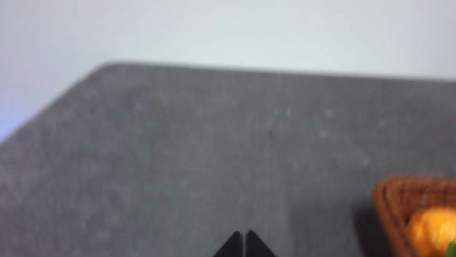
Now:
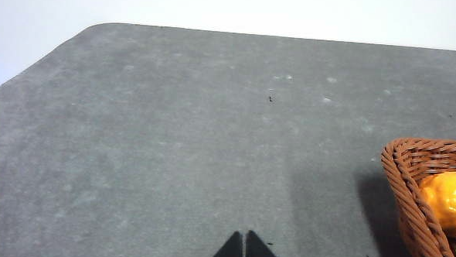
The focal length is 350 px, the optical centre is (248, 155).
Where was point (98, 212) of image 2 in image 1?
[111, 249]
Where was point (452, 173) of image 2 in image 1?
[439, 209]
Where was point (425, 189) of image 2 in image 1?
[413, 226]
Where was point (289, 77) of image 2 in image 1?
[288, 112]
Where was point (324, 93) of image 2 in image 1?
[321, 127]
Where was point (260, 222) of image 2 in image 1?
hidden
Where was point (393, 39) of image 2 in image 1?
[387, 71]
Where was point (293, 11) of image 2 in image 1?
[291, 48]
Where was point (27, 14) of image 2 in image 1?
[41, 56]
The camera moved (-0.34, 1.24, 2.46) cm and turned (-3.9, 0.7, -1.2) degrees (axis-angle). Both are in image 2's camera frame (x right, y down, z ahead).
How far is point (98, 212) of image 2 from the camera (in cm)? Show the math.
Same point in image 1: (111, 249)
Lens distortion: small
With the camera's turn undone = (111, 249) rotated by (3.9, -0.7, 1.2) degrees = (107, 221)
Parallax in x = 107 - 98 = 9 px, too small to triangulate
Estimated depth: about 28.9 cm
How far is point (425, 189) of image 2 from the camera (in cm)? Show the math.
Same point in image 1: (413, 226)
Lens distortion: small
With the camera's turn undone = (413, 226) rotated by (3.9, -0.7, 1.2) degrees = (405, 204)
Parallax in x = 405 - 425 = -20 px
Pixels from centre = 405 - 248 = 157 px
Depth = (focal length * move right - pixels from centre * move ahead) / parallax = (350 * (-0.34) - 157 * 2.46) / (-20) = (-119 - 386.22) / (-20) = -505.22 / (-20) = 25.3 cm
